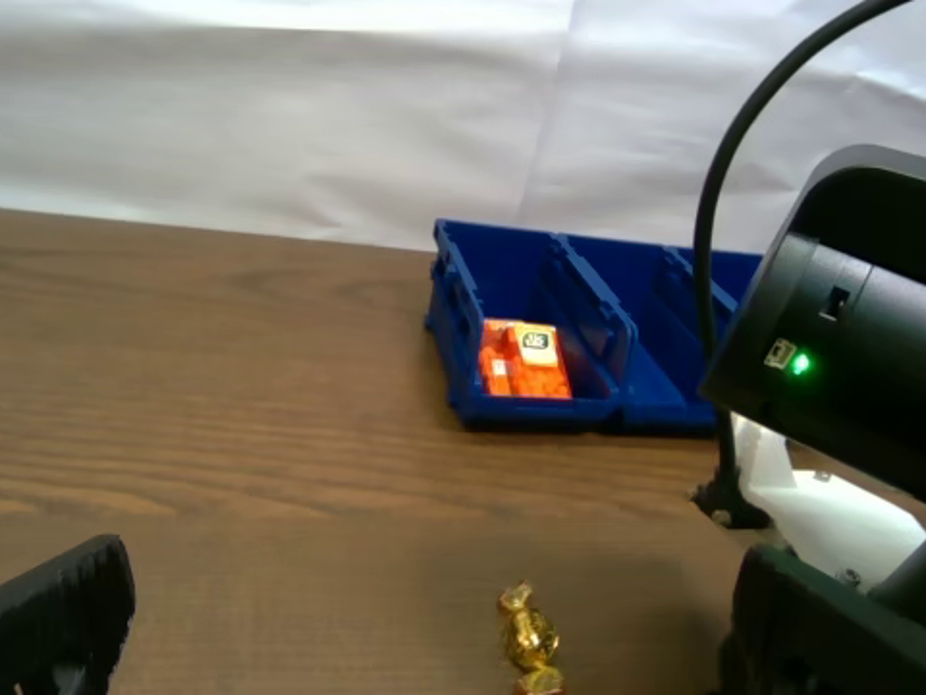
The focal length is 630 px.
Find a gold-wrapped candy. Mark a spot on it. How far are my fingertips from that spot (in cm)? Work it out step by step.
Where the fingertips would meet: pixel (422, 580), depth: about 9.6 cm
Gold-wrapped candy: pixel (531, 638), depth: about 26.9 cm
Ahead = object depth - fingertip depth = 26.9 - 9.6 = 17.3 cm
Right of the fingertips: about 4.8 cm
Down from the fingertips: about 8.9 cm
Distance = sqrt(ahead^2 + right^2 + down^2) = sqrt(17.3^2 + 4.8^2 + 8.9^2) = 20.0 cm
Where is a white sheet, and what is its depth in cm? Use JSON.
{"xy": [203, 97], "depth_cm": 51.8}
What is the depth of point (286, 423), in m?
0.37
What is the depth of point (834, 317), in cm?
13.0
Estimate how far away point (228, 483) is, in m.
0.33
